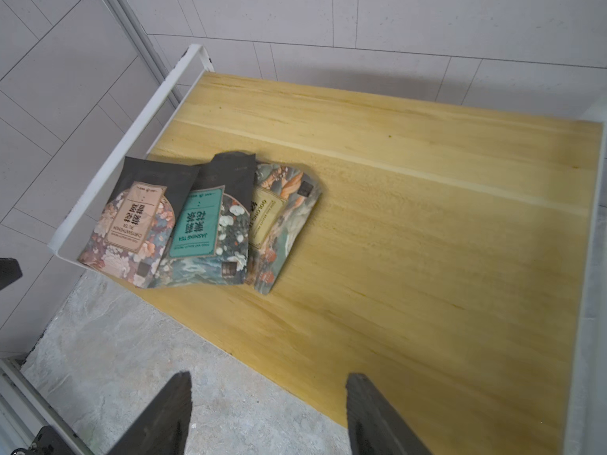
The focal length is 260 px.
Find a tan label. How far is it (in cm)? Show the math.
Position in the image: (133, 221)
Endpoints: (121, 247), (148, 184)
Size in pixels = sqrt((148 - 121)^2 + (247 - 184)^2) = 69 px
Actual size: about 4.9 cm
Distance from the camera = focal length * actual size / size in pixels = 260 * 4.9 / 69 = 18.5 cm
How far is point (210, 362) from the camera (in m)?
0.486
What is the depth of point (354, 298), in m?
0.145
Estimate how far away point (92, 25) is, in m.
0.555
